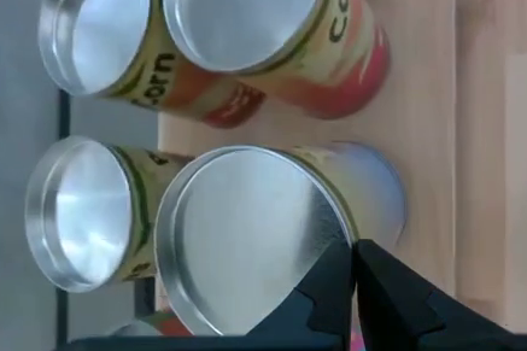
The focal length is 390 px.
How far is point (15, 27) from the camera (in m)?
1.632
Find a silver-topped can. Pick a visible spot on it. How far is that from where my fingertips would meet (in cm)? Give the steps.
Where the fingertips would meet: pixel (352, 257), depth ≈ 11.0 cm
Silver-topped can: pixel (99, 181), depth ≈ 14.9 cm
Ahead = object depth − fingertip depth = 14.9 − 11.0 = 3.9 cm
Right of the fingertips ≈ -9.3 cm
Down from the fingertips ≈ -2.2 cm
Straight-line distance = √(ahead² + right² + down²) = √(3.9² + (-9.3)² + (-2.2)²) = 10.3 cm
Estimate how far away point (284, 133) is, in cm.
22.3
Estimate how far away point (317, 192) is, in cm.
11.5
